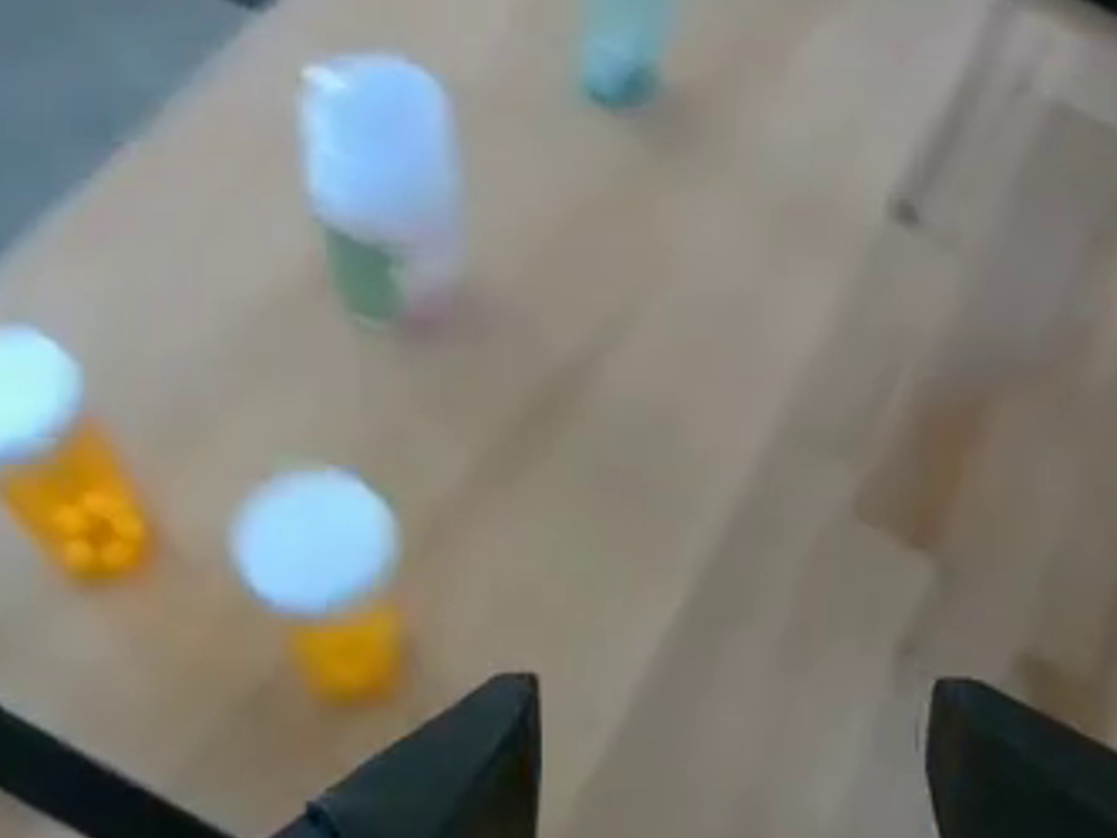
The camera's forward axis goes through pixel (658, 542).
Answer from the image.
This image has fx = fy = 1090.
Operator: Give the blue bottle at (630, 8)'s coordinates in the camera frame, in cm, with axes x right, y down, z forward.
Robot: -0.7, -14.8, 30.2
